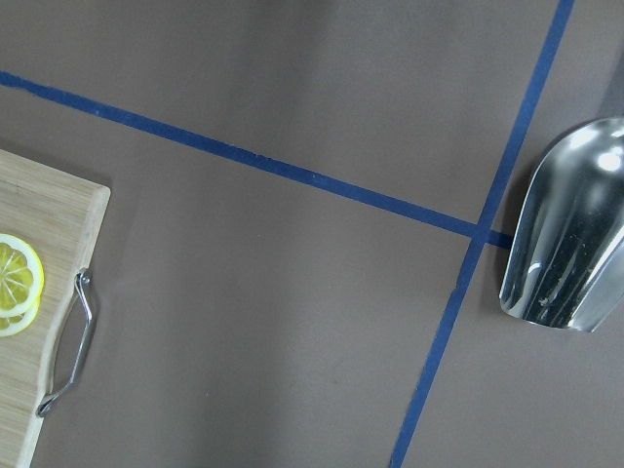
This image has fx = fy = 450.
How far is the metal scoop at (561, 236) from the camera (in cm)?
30.3
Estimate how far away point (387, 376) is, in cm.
33.4
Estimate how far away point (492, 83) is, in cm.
31.0
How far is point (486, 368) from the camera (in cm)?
33.1
